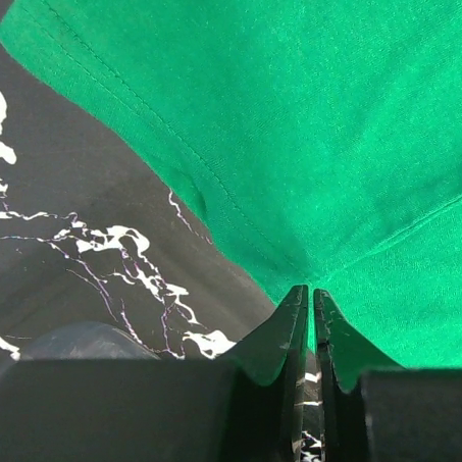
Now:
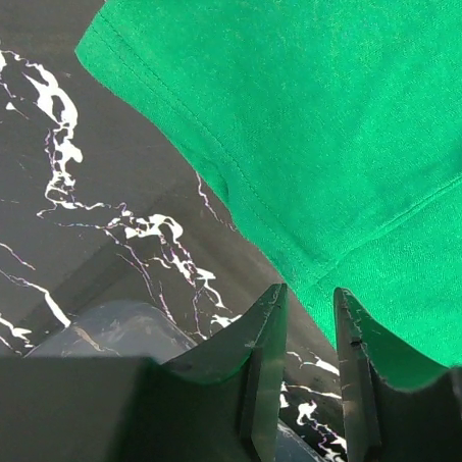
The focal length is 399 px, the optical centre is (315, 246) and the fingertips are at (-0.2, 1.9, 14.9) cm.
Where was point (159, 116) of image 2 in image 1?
[118, 121]
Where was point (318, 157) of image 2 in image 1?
[312, 169]
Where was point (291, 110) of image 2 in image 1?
[282, 116]
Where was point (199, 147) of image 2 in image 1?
[170, 157]
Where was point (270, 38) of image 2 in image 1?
[258, 28]
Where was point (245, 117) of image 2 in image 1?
[229, 126]
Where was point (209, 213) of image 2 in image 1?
[182, 225]
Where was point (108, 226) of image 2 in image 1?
[54, 239]
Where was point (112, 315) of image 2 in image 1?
[70, 343]
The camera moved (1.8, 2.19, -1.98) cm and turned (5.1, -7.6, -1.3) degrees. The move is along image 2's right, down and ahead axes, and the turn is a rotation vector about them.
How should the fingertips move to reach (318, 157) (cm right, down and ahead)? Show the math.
Match in image 1: (312, 169)
Lens distortion: small
Without the rotation = (312, 169) rotated by (-5.1, 7.6, 1.3) degrees = (366, 205)
Shift in x = 366 - 318 = 48 px
Pixels from centre = 366 - 315 = 51 px
Depth = (focal length * move right - pixels from centre * move ahead) / shift = (399 * 1.8 - 51 * (-1.98)) / 48 = (718.2 - (-100.98)) / 48 = 819.18 / 48 = 17.1 cm
Right of the camera = (x - centre x) * depth / focal length = (318 - 315) * 17.1 / 399 = 0.1 cm
Down from the camera = (y - centre y) * depth / focal length = (157 - 246) * 17.1 / 399 = -3.8 cm
From the fingertips = (right, down, depth) - fingertips = (0.1, -3.8, 17.1) - (-0.2, 1.9, 14.9) = (0.3, -5.7, 2.2) cm
Would the fingertips close on that exact spot? no
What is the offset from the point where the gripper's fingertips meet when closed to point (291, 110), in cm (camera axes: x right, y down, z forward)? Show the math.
Match in image 1: (282, 116)
Lens distortion: small
Without the rotation = (282, 116) rotated by (-5.1, 7.6, 1.3) degrees = (338, 154)
Shift in x = 338 - 291 = 47 px
Pixels from centre = 338 - 315 = 23 px
Depth = (focal length * move right - pixels from centre * move ahead) / shift = (399 * 1.8 - 23 * (-1.98)) / 47 = (718.2 - (-45.54)) / 47 = 763.74 / 47 = 16.2 cm
Right of the camera = (x - centre x) * depth / focal length = (291 - 315) * 16.2 / 399 = -1.0 cm
Down from the camera = (y - centre y) * depth / focal length = (110 - 246) * 16.2 / 399 = -5.5 cm
From the fingertips = (right, down, depth) - fingertips = (-1.0, -5.5, 16.2) - (-0.2, 1.9, 14.9) = (-0.8, -7.4, 1.3) cm
Would the fingertips close on that exact spot? no
